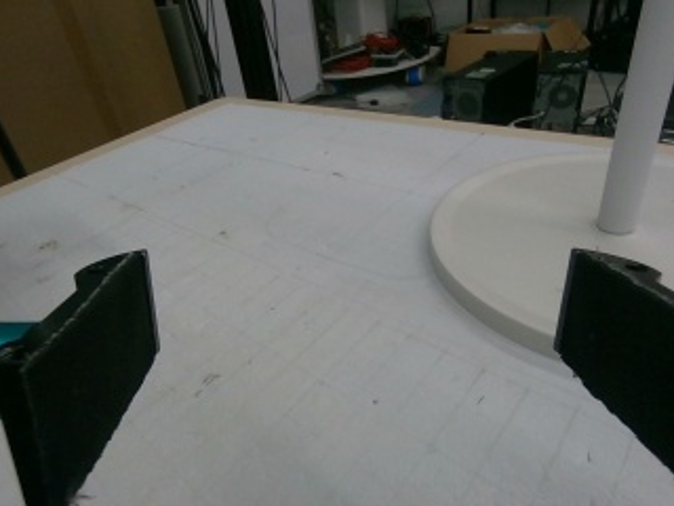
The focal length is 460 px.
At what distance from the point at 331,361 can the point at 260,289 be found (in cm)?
7.8

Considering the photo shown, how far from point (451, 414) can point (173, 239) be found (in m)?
0.249

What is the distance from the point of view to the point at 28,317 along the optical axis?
0.291 metres

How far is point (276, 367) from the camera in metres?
0.227

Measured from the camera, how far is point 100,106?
1841mm

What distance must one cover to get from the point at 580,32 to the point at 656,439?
10.195 feet

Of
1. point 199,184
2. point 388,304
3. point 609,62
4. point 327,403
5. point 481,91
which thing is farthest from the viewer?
point 609,62

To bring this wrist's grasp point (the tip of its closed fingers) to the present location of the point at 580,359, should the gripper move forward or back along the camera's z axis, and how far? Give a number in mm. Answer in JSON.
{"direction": "back", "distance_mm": 18}

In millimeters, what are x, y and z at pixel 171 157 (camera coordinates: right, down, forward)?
(-190, -110, 513)

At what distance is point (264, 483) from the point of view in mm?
178

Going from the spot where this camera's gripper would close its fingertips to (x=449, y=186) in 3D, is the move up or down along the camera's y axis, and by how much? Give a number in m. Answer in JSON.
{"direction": "up", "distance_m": 0.058}

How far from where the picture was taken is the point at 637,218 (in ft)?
0.860

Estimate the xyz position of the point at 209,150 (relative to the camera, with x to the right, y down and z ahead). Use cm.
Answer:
(-14.5, -11.6, 51.3)

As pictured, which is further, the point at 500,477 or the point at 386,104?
the point at 386,104

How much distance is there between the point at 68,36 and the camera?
168.5 cm

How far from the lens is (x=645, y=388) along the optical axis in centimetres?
7.8

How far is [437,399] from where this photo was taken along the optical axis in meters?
0.202

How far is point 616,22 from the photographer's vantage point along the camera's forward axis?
2.631m

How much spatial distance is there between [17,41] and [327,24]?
78.12 inches

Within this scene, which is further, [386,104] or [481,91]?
[386,104]

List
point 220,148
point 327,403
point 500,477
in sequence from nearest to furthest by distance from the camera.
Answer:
point 500,477
point 327,403
point 220,148

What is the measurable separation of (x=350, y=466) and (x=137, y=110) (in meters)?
2.122

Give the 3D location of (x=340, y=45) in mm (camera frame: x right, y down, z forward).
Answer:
(19, -1450, 3195)

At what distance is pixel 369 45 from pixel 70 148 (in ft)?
6.678

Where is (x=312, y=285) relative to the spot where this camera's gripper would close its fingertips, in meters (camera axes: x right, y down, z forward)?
(-0.016, 0.014, 0.168)

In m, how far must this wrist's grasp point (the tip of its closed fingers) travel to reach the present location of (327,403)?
0.112

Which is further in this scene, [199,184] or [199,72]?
[199,72]
